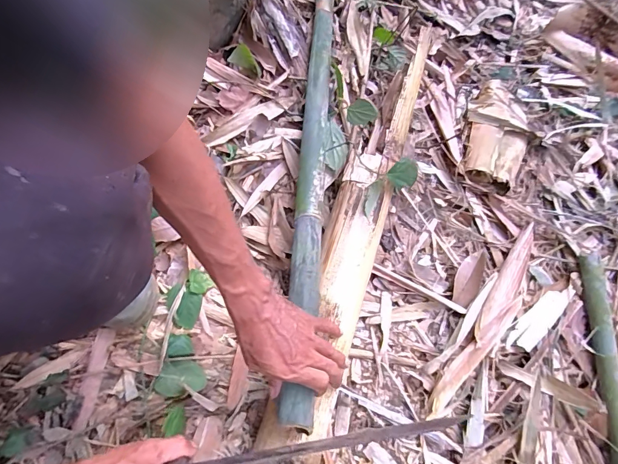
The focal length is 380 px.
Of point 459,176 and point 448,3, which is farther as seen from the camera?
point 448,3

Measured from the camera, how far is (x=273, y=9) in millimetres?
726

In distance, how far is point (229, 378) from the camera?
528 mm

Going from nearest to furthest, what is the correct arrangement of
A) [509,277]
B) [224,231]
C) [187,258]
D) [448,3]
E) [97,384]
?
[224,231] → [97,384] → [187,258] → [509,277] → [448,3]

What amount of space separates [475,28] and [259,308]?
3.342 feet

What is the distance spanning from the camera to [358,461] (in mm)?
533

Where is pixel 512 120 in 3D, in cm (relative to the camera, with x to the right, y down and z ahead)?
(46.6, -25.5, 86.5)

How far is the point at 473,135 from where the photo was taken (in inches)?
32.92

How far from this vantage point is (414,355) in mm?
603

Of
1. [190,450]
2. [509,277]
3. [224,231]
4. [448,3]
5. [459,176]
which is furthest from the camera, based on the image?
[448,3]

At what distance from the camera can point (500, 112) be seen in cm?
87.1

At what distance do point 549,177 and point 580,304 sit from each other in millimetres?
300

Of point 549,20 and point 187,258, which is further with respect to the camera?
point 549,20

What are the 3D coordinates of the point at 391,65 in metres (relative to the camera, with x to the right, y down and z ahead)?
(0.182, -0.367, 0.828)

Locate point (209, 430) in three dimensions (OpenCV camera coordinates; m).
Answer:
(-0.126, 0.251, 0.504)

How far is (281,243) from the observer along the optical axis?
0.61m

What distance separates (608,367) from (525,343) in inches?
5.86

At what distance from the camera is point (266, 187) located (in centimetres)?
63.7

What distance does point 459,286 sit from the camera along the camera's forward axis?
0.65 meters

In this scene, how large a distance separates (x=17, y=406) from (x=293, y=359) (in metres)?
0.35

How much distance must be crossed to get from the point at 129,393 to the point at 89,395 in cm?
4.5

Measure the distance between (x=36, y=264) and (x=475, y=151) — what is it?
788 mm
